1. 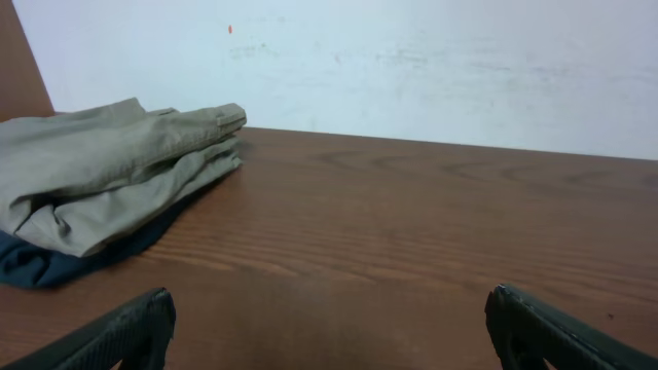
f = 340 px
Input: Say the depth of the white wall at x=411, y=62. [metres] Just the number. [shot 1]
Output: 0.539
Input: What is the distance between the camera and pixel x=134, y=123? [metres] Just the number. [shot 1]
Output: 0.362
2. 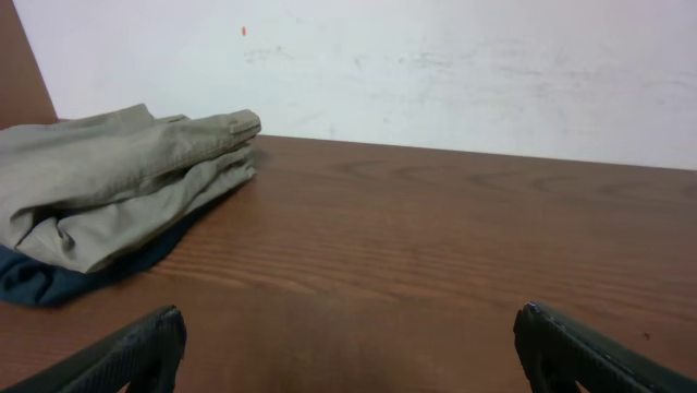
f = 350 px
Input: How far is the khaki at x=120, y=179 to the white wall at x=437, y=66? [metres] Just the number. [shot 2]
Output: 0.445
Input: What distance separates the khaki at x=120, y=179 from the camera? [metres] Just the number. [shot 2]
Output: 0.315
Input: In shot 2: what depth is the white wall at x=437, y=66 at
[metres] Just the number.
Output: 0.539
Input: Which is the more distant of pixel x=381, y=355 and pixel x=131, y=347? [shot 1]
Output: pixel x=381, y=355
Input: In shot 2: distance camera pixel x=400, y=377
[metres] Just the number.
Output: 0.255
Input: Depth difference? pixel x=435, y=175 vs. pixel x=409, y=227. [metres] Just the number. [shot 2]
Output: 0.115
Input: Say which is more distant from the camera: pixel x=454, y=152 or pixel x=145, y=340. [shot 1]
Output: pixel x=454, y=152
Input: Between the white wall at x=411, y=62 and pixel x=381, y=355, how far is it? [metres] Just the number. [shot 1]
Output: 0.445
